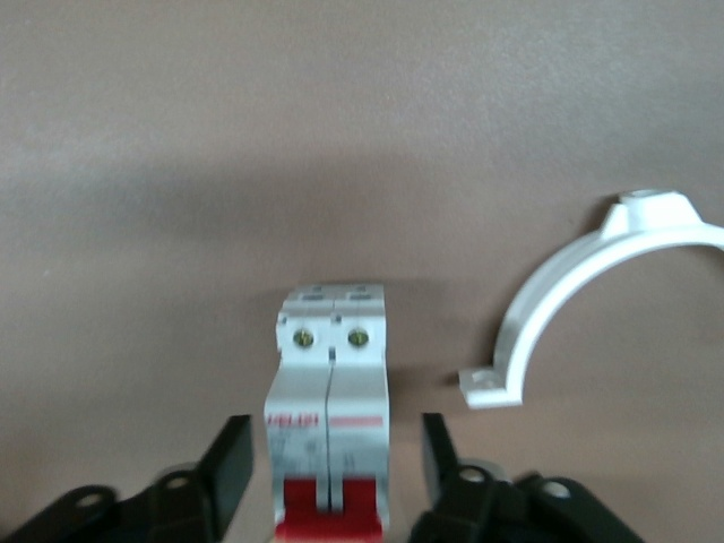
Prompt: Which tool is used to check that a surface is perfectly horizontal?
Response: A spirit level

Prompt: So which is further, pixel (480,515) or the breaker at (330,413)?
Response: the breaker at (330,413)

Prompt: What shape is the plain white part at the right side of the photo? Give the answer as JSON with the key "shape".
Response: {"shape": "arc"}

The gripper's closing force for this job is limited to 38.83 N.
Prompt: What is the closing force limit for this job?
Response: The closing force limit is 38.83 N.

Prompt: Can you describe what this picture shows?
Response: A white two-pole circuit breaker with a red switch and a curved white part lie on a brownish surface, with black gripper fingers at the bottom edge.

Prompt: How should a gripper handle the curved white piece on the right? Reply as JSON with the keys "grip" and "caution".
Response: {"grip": "close gently across the narrow band of the arc", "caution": "avoid squeezing hard or prying the ends apart, as it may bend or snap"}

